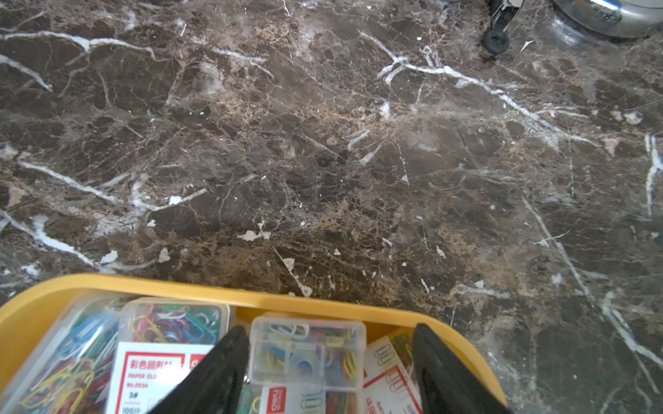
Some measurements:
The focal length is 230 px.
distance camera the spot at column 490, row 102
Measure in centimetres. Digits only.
20.5

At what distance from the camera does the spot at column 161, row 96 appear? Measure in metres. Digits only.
0.194

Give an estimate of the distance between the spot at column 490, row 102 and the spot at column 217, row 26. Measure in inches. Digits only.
9.9

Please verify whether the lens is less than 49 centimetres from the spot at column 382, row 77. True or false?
true

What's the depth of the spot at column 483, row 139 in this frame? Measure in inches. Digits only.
7.8

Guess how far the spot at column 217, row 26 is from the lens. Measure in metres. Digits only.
0.209

